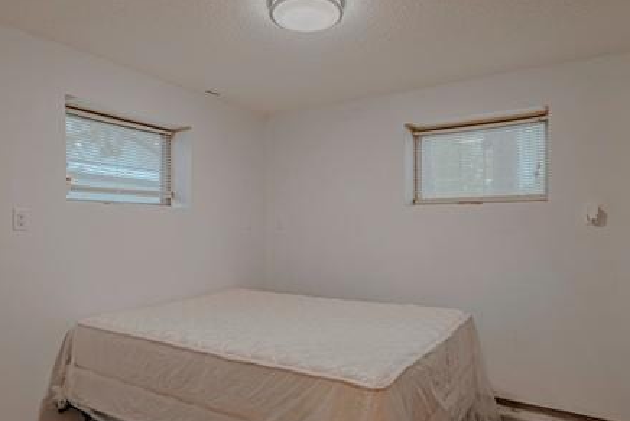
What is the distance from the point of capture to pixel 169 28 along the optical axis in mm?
2359

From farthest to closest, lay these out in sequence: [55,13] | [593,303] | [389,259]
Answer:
[389,259] → [593,303] → [55,13]

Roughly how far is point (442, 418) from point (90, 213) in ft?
7.33

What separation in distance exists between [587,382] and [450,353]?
1.32m

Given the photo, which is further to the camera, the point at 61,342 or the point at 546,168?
the point at 546,168

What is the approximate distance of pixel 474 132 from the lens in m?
3.35

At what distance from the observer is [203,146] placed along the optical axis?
3473 mm

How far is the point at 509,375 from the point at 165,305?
2.38 metres

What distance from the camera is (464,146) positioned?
3385mm

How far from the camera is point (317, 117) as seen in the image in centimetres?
389

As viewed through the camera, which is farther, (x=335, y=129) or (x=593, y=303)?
(x=335, y=129)

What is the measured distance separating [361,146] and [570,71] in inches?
57.6

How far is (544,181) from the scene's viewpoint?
3041 millimetres

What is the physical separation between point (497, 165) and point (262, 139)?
204cm

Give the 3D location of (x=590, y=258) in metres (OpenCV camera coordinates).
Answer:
(1.70, 0.30, 2.82)

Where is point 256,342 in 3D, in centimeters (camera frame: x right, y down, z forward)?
(-27, 60, 201)

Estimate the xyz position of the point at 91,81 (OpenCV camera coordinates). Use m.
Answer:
(-1.35, -0.77, 2.69)

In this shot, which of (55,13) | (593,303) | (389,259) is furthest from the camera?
(389,259)

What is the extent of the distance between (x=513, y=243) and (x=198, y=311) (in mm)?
2116

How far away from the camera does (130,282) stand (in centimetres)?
285

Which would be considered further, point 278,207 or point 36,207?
point 278,207

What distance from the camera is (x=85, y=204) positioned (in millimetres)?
2626

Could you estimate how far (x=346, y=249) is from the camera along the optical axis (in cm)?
368
